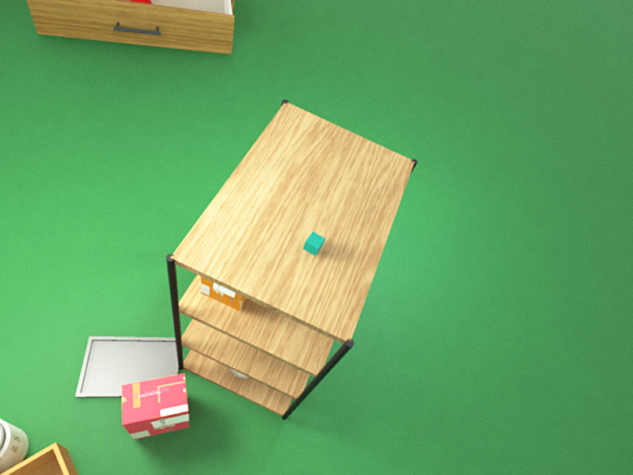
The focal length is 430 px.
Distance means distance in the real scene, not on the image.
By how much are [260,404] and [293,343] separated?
0.30 m

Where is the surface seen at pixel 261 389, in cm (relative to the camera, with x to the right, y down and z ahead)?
(-11.4, 31.5, 87.8)

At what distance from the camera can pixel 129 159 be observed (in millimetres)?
1128

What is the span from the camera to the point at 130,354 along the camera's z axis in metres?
0.86

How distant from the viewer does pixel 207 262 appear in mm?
513

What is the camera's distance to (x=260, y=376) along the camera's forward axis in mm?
747

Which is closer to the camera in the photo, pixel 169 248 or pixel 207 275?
pixel 207 275

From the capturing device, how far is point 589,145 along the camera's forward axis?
1679 mm

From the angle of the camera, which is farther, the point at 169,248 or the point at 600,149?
the point at 600,149

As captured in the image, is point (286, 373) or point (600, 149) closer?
point (286, 373)

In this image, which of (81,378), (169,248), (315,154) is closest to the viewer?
(315,154)

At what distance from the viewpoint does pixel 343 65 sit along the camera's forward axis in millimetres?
1584

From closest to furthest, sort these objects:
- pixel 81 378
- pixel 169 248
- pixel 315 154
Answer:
pixel 315 154, pixel 81 378, pixel 169 248

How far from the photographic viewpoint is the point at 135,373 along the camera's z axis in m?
0.85

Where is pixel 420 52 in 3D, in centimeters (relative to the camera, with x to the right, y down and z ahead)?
(43.1, -76.5, 175.9)

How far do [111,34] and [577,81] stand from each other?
6.339 feet

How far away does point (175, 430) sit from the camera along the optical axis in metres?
0.81

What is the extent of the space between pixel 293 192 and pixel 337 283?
14.9 centimetres

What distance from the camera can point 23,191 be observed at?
100.7 cm

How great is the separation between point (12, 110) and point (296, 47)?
0.94m

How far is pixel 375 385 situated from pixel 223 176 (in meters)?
0.67

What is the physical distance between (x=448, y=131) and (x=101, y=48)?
3.860ft

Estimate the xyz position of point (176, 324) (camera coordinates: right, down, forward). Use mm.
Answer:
(-220, 138, 669)
